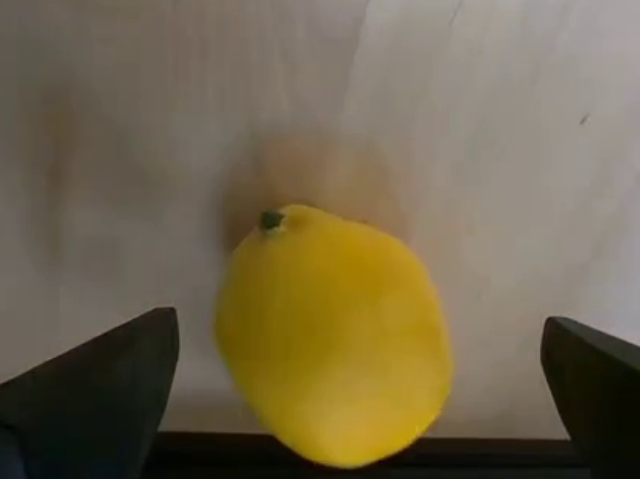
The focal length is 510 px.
Operator: nearer the camera? the point at (341, 358) or the point at (441, 257)
Robot: The closer one is the point at (341, 358).
Operator: does the point at (14, 349) exceed 6.1 centimeters in distance from the camera
Robot: yes
Operator: I'd like the distance from the camera to the point at (52, 216).
Robot: About 12.8 centimeters from the camera.
Operator: Estimate the distance that separates the point at (52, 216) and the point at (14, 349).
Robot: ~4.8 centimeters
Operator: Judging by depth only, is the point at (89, 349) nearer to the viewer than the point at (620, 48)?
Robot: yes
Operator: Find the depth of the point at (320, 297).
Robot: Somewhere near 10.9 centimeters.
Operator: Judging from the image, how far is the point at (320, 297) from the point at (441, 257)?
Robot: Close to 5.8 centimeters.
